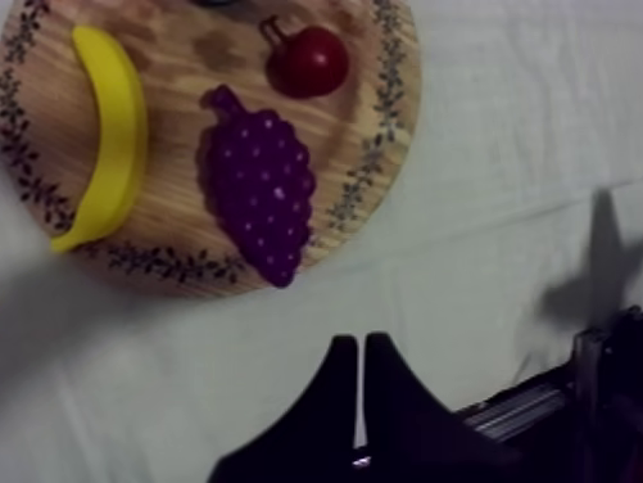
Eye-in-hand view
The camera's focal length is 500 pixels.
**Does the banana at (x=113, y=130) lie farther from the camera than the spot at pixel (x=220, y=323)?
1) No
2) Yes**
1

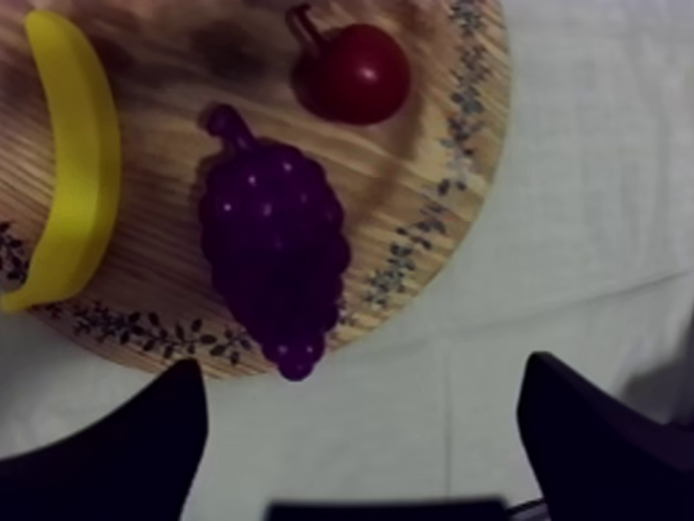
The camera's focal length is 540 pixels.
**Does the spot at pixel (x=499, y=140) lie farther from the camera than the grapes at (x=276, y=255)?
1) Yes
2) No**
1

